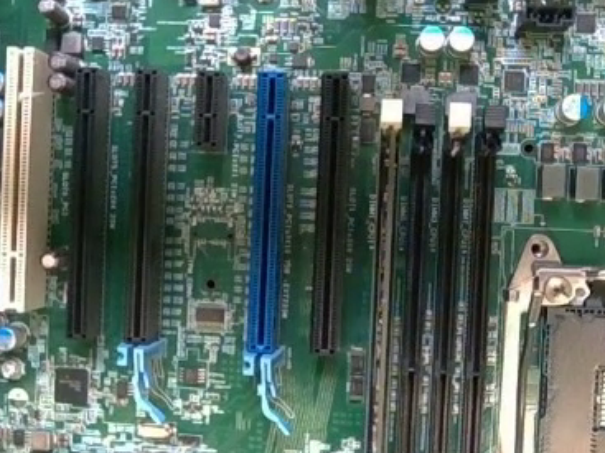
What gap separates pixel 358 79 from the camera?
0.704ft

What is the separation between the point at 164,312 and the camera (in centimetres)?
22.2

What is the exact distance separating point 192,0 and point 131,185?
0.216 ft

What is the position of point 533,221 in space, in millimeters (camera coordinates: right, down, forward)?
(75, -2, 208)

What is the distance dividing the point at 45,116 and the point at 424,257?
13.4cm

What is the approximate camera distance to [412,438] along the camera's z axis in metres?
0.211

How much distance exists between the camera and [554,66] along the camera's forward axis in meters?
0.208

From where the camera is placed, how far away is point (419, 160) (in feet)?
0.684

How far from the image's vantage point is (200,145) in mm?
212

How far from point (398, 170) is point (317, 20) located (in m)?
0.057

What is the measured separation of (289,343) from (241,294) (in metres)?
0.023

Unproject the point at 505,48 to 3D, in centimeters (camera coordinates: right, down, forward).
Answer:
(6.6, -5.8, 20.9)

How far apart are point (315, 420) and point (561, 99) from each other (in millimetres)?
133

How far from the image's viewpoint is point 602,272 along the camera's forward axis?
0.201m

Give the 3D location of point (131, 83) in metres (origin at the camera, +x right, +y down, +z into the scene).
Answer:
(-0.058, -0.049, 0.222)

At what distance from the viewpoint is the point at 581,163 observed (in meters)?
0.206

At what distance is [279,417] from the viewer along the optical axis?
20.2cm

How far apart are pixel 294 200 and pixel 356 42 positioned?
2.22 inches
